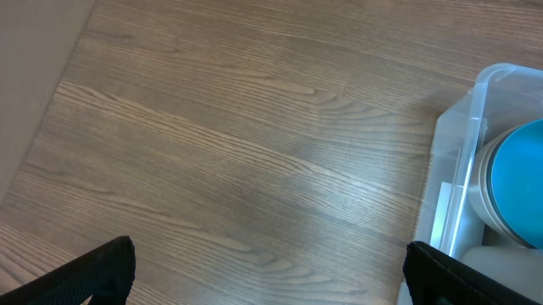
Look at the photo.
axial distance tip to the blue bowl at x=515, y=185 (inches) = 8.5
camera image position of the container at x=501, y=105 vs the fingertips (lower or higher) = higher
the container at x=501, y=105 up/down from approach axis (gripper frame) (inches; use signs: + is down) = 1.2
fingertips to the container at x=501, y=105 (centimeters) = 41.6
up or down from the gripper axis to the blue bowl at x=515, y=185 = down
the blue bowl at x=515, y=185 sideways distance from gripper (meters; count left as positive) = -0.301
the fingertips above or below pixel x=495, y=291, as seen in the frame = above
